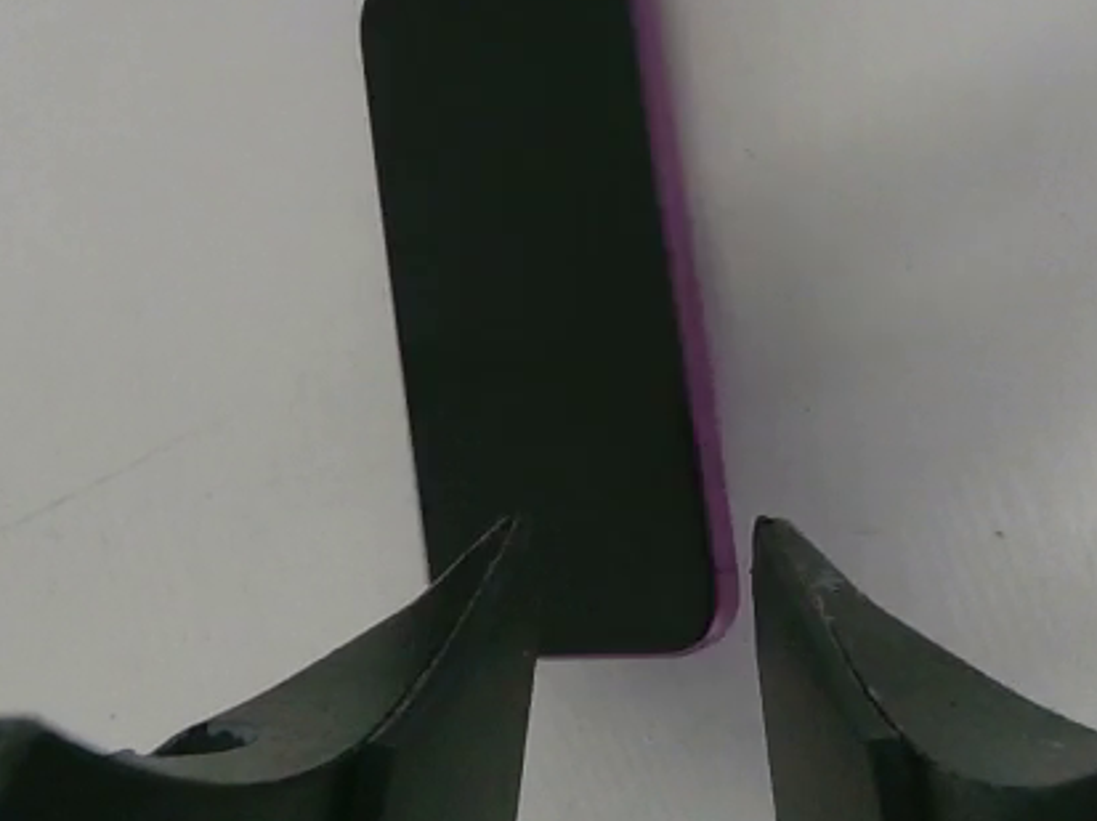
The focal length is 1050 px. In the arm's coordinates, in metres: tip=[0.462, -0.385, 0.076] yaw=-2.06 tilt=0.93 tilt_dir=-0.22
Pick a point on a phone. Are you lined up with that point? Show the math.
Phone: pixel (519, 96)
Going straight down, the gripper lands at: (754, 506)
Gap right in the picture: about -0.047 m
Gap up in the picture: about 0.084 m
Picture right, in the arm's axes = (cos(yaw), sin(yaw)) = (cos(-2.06), sin(-2.06)) = (-0.470, -0.883)
Picture up, in the arm's axes = (-sin(yaw), cos(yaw)) = (0.883, -0.470)
Move = gap right * picture right + gap up * picture up = -0.047 * (-0.470, -0.883) + 0.084 * (0.883, -0.470) = (0.096, 0.002) m
Goal = tip + move = (0.462, -0.385) + (0.096, 0.002) = (0.558, -0.383) m
Length of the move = sqrt(0.096^2 + 0.002^2) = 0.096 m
Lined up (within 0.02 m)? 0.096 >= 0.02, so no
